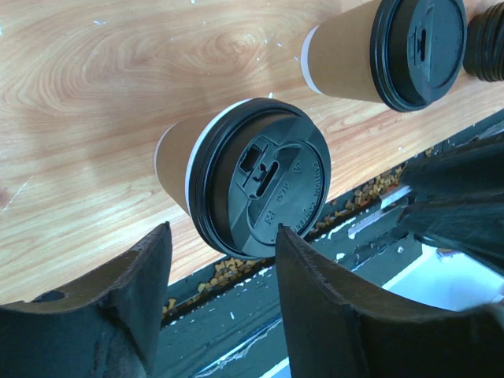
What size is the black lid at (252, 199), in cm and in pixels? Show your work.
Physical size ~ 8.3 cm
Opposite edges: (233, 255), (286, 103)
Size in the image = sqrt((286 - 233)**2 + (255 - 103)**2) = 161 px
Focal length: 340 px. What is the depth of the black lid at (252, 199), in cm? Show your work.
Depth = focal length * physical size / size in the image = 340 * 8.3 / 161 = 17.5 cm
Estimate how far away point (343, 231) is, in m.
0.382
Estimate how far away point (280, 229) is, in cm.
13.9
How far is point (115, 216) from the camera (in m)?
0.246
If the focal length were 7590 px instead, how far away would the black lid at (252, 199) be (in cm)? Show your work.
Depth = focal length * physical size / size in the image = 7590 * 8.3 / 161 = 391.3 cm
